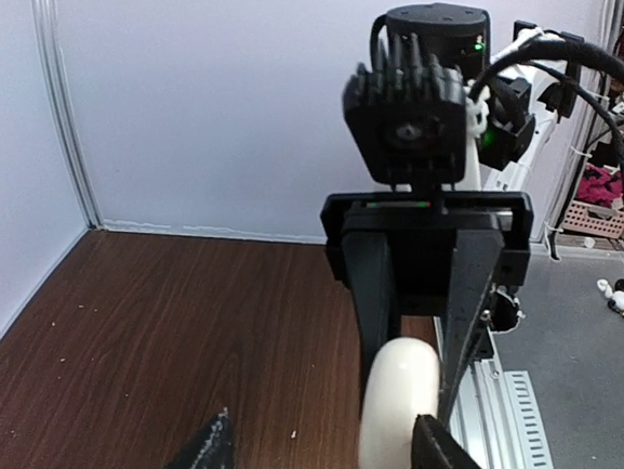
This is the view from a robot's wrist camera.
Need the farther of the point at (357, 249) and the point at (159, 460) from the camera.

the point at (159, 460)

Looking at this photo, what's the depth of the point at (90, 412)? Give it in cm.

37.2 cm

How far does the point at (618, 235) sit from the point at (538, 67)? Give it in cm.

67.8 cm

